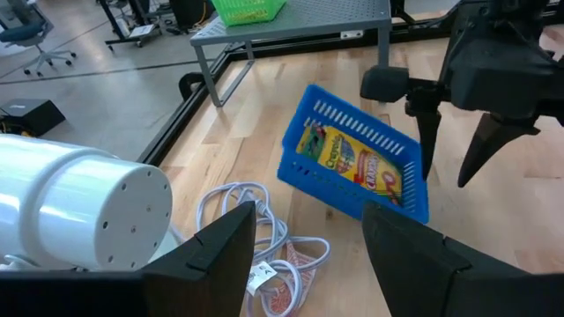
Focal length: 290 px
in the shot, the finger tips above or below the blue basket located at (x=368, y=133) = below
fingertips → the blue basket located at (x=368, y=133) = 246 millimeters
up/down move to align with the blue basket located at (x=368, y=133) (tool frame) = down by 28 millimeters
